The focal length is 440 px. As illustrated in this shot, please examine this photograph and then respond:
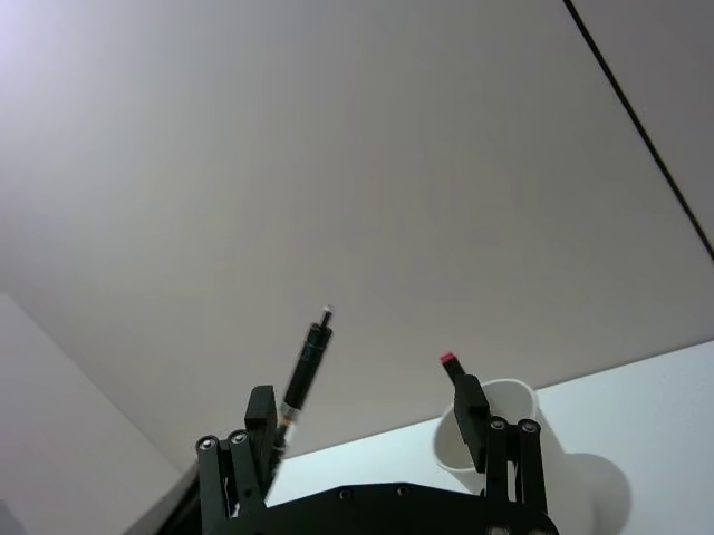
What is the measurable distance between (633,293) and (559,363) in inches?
4.22

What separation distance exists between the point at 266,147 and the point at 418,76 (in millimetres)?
181

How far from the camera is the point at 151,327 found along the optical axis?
70.2 centimetres

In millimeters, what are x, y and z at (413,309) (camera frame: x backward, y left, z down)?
(-503, -67, 47)

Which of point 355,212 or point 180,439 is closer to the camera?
point 355,212

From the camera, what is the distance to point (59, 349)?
78.3 centimetres

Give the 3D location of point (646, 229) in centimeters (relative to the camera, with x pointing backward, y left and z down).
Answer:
(-37.3, -25.0, -3.3)

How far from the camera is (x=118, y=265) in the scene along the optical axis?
2.161 feet

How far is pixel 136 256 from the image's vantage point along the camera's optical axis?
63.4 cm

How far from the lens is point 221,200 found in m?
0.53

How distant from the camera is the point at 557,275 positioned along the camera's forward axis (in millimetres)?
422

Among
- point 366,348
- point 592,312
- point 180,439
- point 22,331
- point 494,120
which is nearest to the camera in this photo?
point 494,120

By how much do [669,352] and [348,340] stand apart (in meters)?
0.34

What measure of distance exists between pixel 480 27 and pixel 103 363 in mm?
834

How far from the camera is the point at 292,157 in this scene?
18.51 inches

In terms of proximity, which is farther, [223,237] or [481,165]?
[223,237]

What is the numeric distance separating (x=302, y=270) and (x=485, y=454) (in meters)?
0.41

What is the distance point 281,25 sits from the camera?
0.41m

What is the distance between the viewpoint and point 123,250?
637 mm

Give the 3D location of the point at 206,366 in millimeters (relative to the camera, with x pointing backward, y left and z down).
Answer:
(-697, 235, 156)

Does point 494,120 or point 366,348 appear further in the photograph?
point 366,348

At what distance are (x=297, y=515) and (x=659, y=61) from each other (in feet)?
1.25

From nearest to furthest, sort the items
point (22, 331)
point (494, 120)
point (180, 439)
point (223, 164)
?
point (494, 120) → point (223, 164) → point (22, 331) → point (180, 439)
